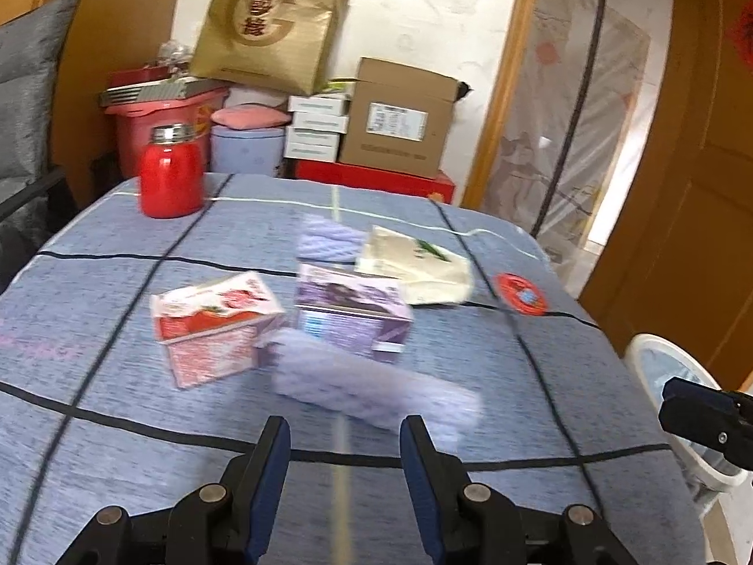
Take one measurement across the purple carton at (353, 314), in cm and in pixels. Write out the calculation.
Real size: about 7.0 cm
Opposite edges: (295, 305), (411, 323)
Size in the image = sqrt((411 - 295)^2 + (323 - 305)^2) = 117 px
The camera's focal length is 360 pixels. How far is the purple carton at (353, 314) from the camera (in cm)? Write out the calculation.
Distance = focal length * real size / size in the image = 360 * 7.0 / 117 = 21.5 cm
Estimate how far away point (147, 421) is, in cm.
16.5
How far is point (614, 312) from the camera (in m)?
1.165
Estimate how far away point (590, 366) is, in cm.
26.7
